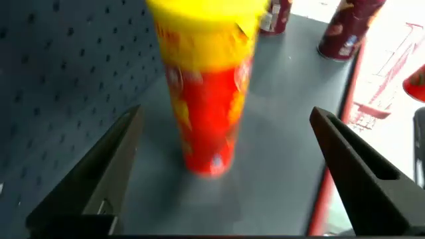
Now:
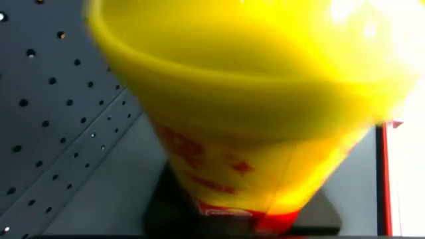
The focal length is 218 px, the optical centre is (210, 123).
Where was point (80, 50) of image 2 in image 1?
[118, 22]
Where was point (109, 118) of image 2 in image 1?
[132, 77]
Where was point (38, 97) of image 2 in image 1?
[90, 50]
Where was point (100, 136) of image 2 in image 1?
[124, 89]
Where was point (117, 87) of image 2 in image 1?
[140, 54]
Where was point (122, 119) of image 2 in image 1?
[141, 79]
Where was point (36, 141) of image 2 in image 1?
[85, 81]
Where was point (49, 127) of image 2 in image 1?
[94, 73]
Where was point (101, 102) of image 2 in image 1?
[127, 63]
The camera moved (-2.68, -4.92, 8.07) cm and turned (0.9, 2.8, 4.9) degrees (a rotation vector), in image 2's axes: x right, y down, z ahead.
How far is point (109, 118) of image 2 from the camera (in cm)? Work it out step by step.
In image 1: (132, 77)
Lens distortion: small
Corrected for the turn = (132, 77) rotated by (-0.9, -2.8, -4.9) degrees = (116, 87)
Disparity in y = 87 - 118 = -31 px
Pixels from centre = 87 - 123 = -36 px
Depth = (focal length * move down - pixels from centre * move ahead) / disparity = (218 * (-4.92) - (-36) * 8.07) / (-31) = (-1072.56 - (-290.52)) / (-31) = -782.04 / (-31) = 25.2 cm
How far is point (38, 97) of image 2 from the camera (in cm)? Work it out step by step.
In image 1: (90, 50)
Lens distortion: small
Corrected for the turn = (90, 50) rotated by (-0.9, -2.8, -4.9) degrees = (70, 63)
Disparity in y = 63 - 97 = -34 px
Pixels from centre = 63 - 123 = -60 px
Depth = (focal length * move down - pixels from centre * move ahead) / disparity = (218 * (-4.92) - (-60) * 8.07) / (-34) = (-1072.56 - (-484.2)) / (-34) = -588.36 / (-34) = 17.3 cm
